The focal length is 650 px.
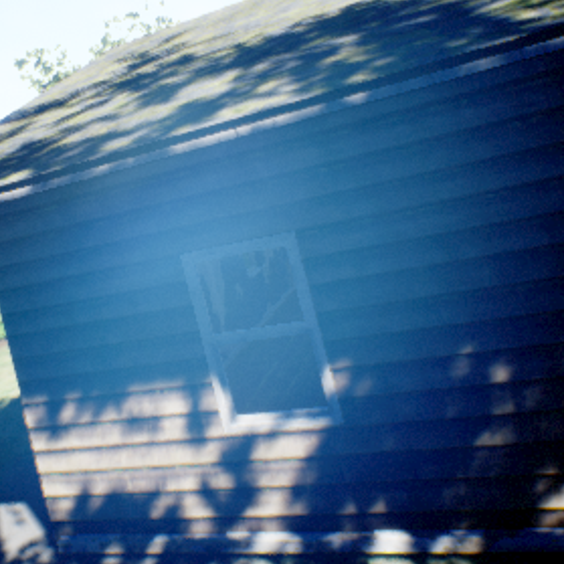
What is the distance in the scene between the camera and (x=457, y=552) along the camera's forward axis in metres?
5.75

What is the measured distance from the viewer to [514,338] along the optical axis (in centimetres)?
522

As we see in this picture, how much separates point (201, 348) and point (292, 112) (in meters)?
2.62

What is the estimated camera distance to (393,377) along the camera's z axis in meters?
5.50

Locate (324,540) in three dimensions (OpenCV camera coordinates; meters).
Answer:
(0.28, 2.04, 5.86)

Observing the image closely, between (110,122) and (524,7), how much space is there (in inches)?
122

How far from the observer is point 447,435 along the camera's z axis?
5515mm

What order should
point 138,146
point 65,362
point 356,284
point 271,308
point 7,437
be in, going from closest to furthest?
point 138,146
point 356,284
point 65,362
point 7,437
point 271,308

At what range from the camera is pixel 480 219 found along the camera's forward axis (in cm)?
505

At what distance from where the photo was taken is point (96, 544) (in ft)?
21.2

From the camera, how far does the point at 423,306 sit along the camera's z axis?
531cm

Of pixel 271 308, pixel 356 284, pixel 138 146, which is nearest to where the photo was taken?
pixel 138 146

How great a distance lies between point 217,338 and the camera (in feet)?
18.9

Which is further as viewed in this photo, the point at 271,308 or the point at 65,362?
the point at 271,308

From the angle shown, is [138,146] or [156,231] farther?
[156,231]

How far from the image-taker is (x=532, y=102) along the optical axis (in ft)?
15.7

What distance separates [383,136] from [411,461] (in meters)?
2.55

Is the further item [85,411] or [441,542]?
[85,411]

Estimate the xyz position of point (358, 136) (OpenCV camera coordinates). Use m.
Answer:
(0.58, -1.15, 5.09)

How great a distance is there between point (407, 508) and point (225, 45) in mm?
4576

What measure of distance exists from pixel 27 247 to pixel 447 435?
13.1 feet

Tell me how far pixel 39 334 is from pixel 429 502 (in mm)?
3673

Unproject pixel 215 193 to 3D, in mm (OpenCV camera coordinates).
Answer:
(-573, -766, 5460)
